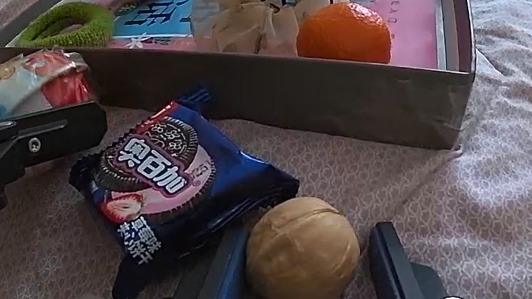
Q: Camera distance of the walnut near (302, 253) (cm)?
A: 9.8 centimetres.
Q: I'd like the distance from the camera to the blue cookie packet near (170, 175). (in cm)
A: 12.0 centimetres.
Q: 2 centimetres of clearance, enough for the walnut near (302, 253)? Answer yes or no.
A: No.
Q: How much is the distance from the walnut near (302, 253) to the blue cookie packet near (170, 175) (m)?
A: 0.051 metres.
